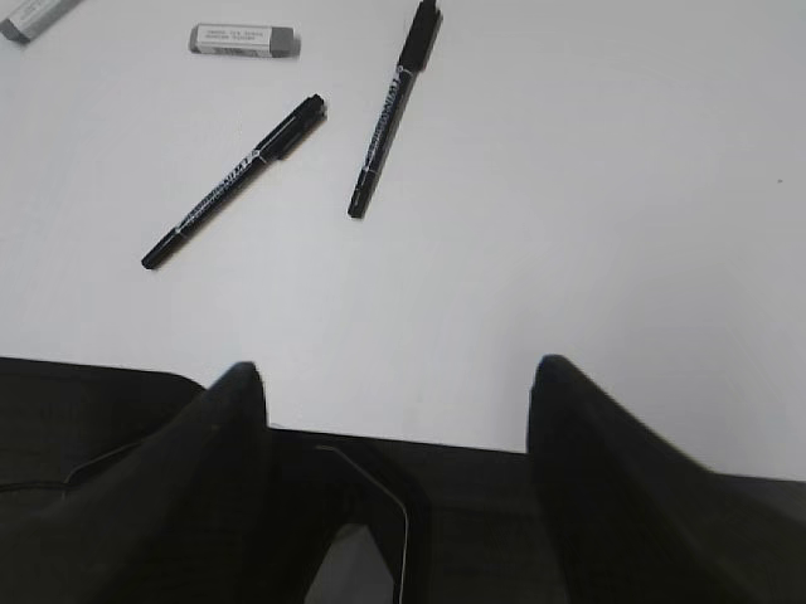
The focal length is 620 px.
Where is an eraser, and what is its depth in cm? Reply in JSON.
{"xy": [242, 40], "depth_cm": 36.3}
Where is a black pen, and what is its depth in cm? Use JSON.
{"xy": [309, 113], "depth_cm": 35.4}
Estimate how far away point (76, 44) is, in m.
0.381
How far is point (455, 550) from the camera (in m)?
0.923
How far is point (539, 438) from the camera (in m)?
0.113
